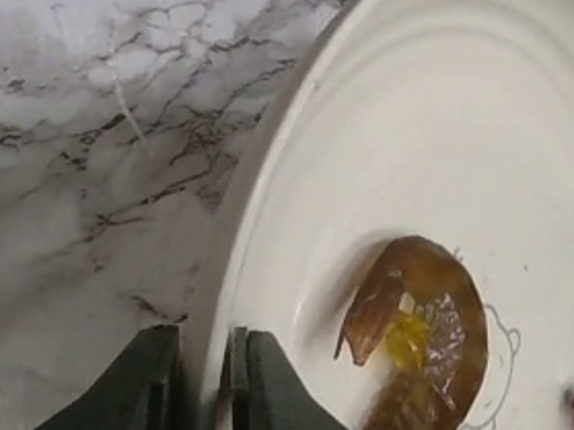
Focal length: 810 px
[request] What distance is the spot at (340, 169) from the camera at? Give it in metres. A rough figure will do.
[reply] About 0.16 m.
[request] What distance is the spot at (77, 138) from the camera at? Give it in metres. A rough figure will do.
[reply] About 0.24 m.
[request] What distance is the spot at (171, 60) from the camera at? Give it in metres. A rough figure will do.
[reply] About 0.26 m.
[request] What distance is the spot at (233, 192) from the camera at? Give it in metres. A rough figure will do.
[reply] About 0.13 m.
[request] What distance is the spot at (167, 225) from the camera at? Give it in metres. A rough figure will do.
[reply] About 0.26 m.
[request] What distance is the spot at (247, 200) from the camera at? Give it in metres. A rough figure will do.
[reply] About 0.12 m.
